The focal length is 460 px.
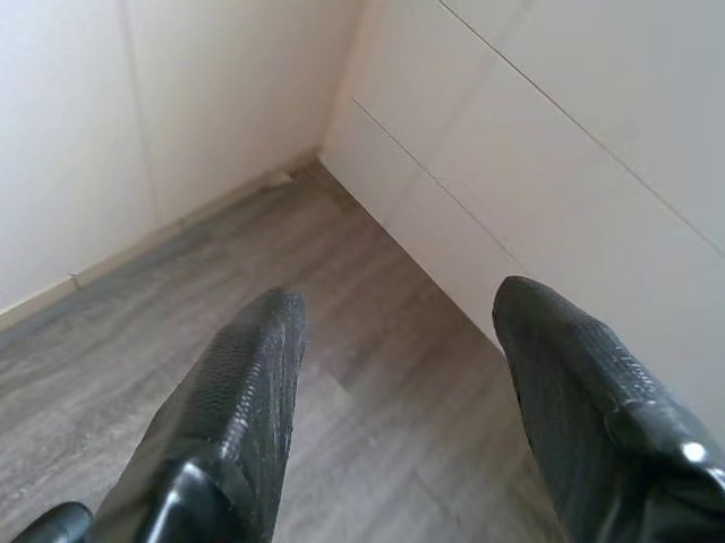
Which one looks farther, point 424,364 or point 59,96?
point 424,364

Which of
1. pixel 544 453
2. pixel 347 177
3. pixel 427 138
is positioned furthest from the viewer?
pixel 347 177

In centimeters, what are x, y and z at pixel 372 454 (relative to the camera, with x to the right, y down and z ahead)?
(1.6, 31.9, 77.9)

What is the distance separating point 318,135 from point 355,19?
0.26 metres

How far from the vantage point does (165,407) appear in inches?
2.48

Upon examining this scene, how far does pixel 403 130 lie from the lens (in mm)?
821

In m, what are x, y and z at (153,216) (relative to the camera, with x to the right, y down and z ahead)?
(-0.352, -0.084, 0.773)

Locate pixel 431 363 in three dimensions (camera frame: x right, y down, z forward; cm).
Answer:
(13.3, 18.9, 89.4)

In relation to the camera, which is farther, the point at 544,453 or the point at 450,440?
the point at 450,440

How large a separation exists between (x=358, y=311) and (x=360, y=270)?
90 mm

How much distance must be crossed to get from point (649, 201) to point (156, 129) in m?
0.64

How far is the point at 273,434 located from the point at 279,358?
0.01 m

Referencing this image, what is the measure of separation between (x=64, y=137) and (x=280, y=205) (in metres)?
0.47

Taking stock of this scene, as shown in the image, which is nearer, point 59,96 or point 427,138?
point 59,96

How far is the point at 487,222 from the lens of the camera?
79.8 cm

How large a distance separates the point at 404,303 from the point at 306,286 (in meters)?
0.20

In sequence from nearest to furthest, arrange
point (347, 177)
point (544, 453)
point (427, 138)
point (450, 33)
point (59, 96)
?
1. point (544, 453)
2. point (59, 96)
3. point (450, 33)
4. point (427, 138)
5. point (347, 177)

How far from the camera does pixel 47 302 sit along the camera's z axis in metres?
0.70

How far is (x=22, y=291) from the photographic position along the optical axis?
2.156ft

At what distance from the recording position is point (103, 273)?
30.13 inches

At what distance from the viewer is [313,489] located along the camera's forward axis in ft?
2.35

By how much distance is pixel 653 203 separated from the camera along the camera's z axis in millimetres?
581

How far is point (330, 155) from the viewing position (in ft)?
3.30
